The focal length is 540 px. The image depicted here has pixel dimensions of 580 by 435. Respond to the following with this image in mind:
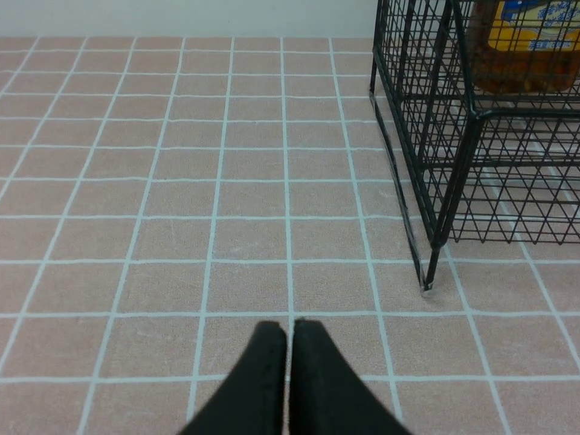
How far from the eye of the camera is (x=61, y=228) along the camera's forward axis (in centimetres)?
34.6

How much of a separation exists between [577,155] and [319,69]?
23.8cm

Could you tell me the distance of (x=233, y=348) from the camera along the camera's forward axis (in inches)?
11.25

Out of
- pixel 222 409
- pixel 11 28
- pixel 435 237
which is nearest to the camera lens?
pixel 222 409

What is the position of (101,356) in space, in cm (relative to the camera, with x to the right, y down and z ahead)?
(-9.6, 7.1, 27.7)

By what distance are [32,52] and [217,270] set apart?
347mm

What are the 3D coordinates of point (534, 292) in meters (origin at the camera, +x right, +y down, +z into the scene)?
(0.145, 0.044, 0.328)

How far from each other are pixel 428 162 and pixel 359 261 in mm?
76

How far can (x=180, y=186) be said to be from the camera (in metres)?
0.38

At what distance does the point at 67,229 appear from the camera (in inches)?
13.62

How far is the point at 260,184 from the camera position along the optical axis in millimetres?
391

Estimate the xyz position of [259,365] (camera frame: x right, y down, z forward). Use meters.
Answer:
(-0.005, 0.025, 0.092)

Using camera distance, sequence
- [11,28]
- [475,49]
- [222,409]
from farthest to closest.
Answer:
[11,28]
[475,49]
[222,409]

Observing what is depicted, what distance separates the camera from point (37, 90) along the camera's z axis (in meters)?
0.47

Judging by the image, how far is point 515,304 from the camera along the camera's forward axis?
31.9 cm

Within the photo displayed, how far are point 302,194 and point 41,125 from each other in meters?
0.22

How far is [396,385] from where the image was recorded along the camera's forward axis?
10.80 inches

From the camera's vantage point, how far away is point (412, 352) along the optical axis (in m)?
0.29

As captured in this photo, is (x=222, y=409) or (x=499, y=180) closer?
(x=222, y=409)

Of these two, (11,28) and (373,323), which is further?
(11,28)

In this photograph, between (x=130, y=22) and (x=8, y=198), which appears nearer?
(x=8, y=198)

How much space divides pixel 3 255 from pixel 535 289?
31.9 cm

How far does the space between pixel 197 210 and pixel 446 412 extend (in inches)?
7.79
